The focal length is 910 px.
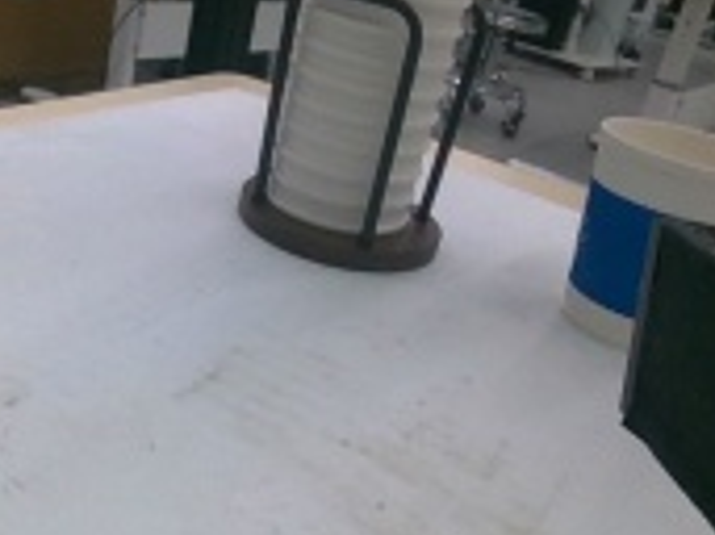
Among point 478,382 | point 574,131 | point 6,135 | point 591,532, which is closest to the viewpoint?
point 591,532

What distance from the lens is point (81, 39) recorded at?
8.703 ft

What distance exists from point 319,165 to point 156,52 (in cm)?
196.5

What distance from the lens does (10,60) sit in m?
2.500

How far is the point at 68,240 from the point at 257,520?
19.0cm

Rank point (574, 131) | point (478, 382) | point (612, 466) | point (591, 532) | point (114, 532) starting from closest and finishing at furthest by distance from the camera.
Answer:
point (114, 532) → point (591, 532) → point (612, 466) → point (478, 382) → point (574, 131)

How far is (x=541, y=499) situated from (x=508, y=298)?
0.161 m

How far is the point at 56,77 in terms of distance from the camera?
2.640 m

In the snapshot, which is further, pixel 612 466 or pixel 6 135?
pixel 6 135

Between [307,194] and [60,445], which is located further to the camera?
[307,194]

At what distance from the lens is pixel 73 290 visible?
360 millimetres

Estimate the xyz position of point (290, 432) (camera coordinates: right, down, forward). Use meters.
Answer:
(-0.024, 0.056, 0.312)

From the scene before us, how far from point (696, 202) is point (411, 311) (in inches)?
4.92

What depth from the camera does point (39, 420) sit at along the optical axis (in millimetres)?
281

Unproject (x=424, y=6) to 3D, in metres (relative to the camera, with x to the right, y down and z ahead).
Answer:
(0.028, -0.117, 0.415)

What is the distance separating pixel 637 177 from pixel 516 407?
11.6cm

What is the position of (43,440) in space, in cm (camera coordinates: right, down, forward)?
(-9.8, 5.4, 27.2)

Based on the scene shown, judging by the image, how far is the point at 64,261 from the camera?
38.1cm

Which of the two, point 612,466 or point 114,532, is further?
point 612,466

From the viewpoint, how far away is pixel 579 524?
30.7cm

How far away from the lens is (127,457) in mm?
276

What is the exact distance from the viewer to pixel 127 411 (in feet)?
0.974

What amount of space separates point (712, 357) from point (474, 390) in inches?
10.95
